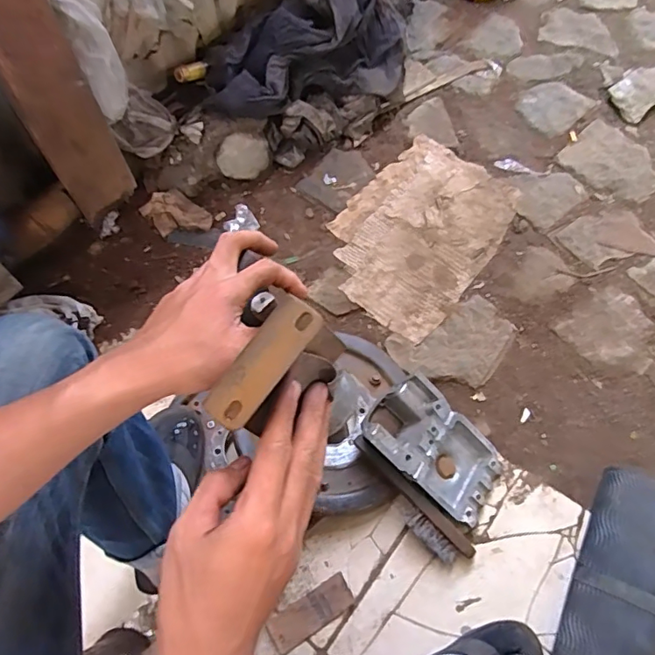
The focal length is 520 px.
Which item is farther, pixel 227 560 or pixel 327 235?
pixel 327 235

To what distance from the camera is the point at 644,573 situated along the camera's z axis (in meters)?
0.695

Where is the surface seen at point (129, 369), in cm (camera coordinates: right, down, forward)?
(-12.5, 2.7, 32.6)

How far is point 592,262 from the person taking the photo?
3.311 feet

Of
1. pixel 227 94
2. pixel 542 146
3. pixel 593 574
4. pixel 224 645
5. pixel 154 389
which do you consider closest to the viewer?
pixel 224 645

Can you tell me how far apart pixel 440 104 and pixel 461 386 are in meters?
0.693

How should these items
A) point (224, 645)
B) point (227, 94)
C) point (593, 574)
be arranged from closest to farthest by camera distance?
point (224, 645)
point (593, 574)
point (227, 94)

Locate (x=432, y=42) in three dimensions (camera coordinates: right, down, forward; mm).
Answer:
(263, -716, 1297)

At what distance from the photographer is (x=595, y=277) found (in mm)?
994

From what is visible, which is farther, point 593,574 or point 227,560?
point 593,574

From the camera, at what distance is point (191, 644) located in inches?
10.47

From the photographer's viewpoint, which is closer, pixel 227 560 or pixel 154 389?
pixel 227 560

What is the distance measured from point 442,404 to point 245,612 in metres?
0.578

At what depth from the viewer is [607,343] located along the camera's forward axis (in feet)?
3.035

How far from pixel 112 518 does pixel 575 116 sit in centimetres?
121.9

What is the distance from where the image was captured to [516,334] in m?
0.945

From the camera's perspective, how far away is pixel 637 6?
1.354 metres

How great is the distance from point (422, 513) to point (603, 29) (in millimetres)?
1299

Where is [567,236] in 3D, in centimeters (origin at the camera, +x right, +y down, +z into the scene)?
(48.1, -18.1, 103.2)

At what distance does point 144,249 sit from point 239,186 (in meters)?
0.233

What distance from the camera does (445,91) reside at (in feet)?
4.014

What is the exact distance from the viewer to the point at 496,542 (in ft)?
2.598

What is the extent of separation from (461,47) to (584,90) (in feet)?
1.040
